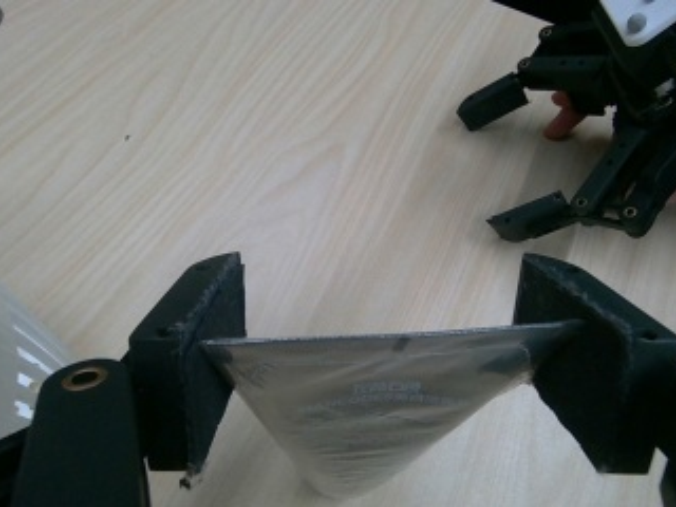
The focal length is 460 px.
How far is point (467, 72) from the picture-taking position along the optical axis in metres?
0.338

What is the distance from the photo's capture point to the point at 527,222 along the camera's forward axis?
0.797 feet

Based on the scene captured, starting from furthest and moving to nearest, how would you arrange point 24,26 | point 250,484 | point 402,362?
point 24,26 > point 250,484 > point 402,362

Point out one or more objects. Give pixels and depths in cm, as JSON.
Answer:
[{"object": "grey squeeze tube", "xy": [372, 408], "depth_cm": 7.7}]

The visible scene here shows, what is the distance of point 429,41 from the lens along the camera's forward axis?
0.352 m

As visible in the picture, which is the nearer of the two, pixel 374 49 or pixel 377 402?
pixel 377 402

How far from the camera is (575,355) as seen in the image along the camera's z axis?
0.078 m

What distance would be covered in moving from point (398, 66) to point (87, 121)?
0.699 ft

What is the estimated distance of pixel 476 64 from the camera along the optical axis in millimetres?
343

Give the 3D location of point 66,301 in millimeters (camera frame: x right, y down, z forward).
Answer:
(-134, 23, 226)

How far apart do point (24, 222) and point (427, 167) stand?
0.232 m

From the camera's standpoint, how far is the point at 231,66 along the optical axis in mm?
319

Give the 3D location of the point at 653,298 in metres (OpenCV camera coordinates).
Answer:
(0.178, 0.026, 0.255)

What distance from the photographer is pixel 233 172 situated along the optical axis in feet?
0.897

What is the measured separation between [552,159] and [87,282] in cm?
28.8

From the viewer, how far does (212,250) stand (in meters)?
0.246

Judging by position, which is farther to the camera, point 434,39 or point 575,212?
point 434,39

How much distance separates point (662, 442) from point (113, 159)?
0.936ft
